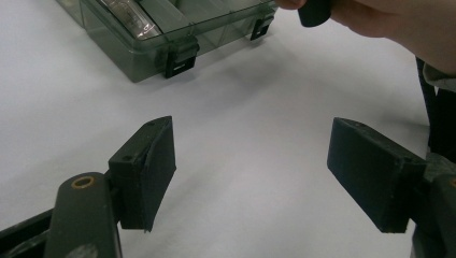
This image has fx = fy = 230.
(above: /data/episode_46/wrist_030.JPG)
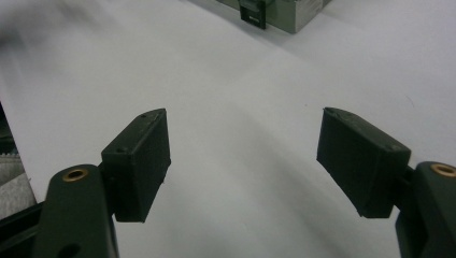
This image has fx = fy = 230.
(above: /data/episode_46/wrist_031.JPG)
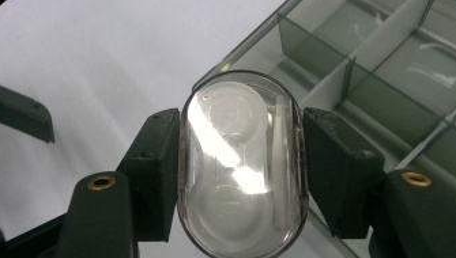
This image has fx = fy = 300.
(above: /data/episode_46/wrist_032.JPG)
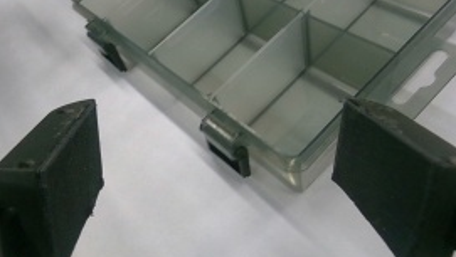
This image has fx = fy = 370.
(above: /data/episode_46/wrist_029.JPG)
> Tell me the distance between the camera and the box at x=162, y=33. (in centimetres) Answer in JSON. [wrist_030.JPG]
{"answer_cm": 16.1}
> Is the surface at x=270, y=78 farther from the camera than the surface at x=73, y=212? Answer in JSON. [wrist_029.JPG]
{"answer": true}
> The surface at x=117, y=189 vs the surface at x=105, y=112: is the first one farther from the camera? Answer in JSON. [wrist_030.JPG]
{"answer": false}
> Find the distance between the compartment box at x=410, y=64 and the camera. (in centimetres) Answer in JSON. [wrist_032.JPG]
{"answer_cm": 17.4}
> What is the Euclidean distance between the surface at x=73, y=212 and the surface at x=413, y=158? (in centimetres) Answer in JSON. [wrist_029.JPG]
{"answer_cm": 7.4}
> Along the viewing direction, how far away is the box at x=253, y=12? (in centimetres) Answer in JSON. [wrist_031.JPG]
{"answer_cm": 19.5}
